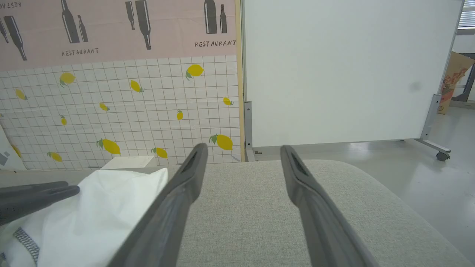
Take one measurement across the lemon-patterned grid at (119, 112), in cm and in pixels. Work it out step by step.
Real size ≈ 48.2 cm
Endpoints: (117, 61), (121, 156)
Size in pixels = √((121 - 117)² + (156 - 61)²) = 95 px
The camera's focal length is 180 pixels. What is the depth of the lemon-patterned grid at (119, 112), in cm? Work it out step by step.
Depth = focal length · real size / size in pixels = 180 · 48.2 / 95 = 91.3 cm
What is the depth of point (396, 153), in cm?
110.1
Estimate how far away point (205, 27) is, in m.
0.749
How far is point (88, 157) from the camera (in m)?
0.978
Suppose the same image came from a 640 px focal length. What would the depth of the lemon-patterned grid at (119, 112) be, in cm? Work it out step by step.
Depth = focal length · real size / size in pixels = 640 · 48.2 / 95 = 324.7 cm
